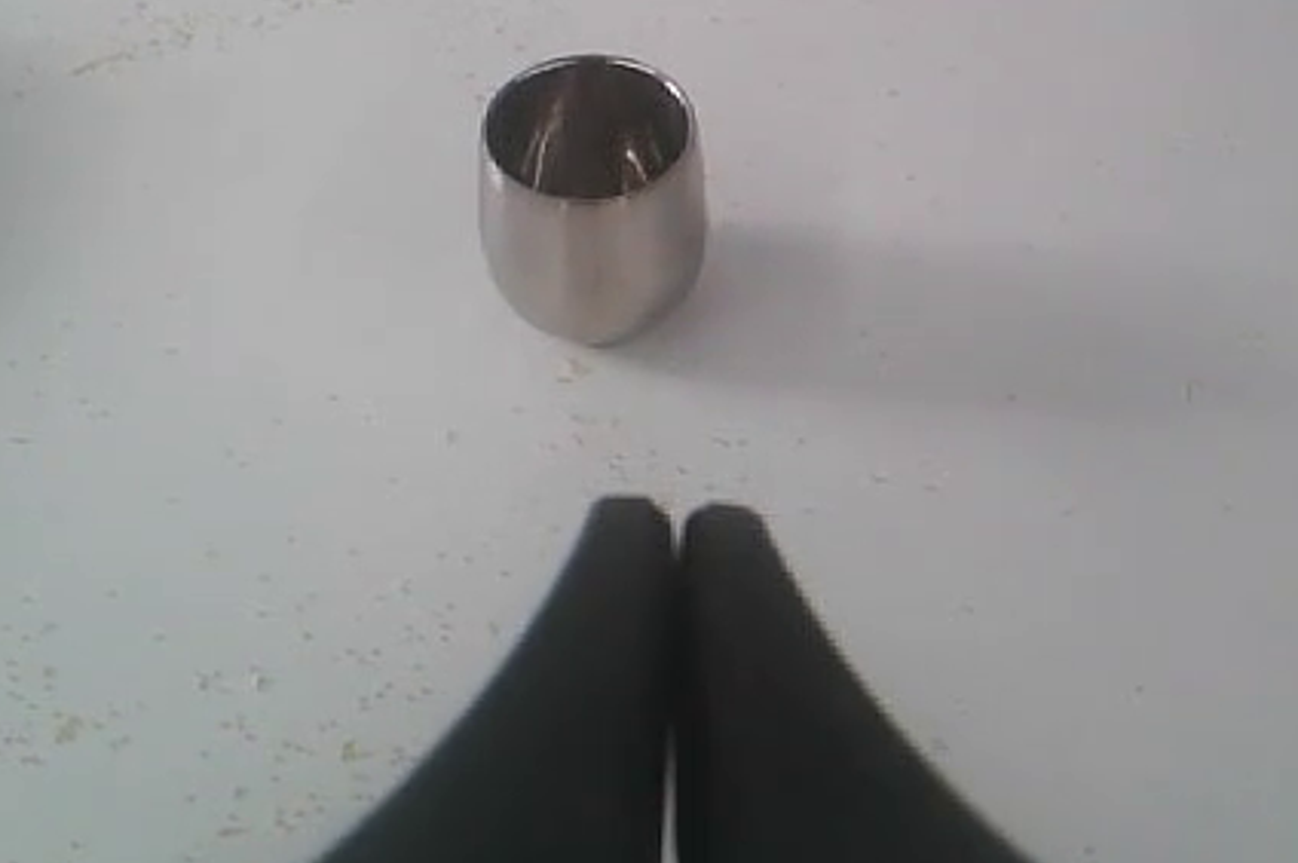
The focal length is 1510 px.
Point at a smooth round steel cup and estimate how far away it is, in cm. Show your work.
Pixel: (607, 127)
Endpoints: (592, 56), (592, 344)
Apparent span = 344 - 56 = 288 px
Physical span: about 9.4 cm
Depth = focal length * physical span / apparent span = 1510 * 9.4 / 288 = 49.3 cm
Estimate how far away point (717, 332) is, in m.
0.507
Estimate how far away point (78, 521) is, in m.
0.461
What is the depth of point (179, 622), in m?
0.437
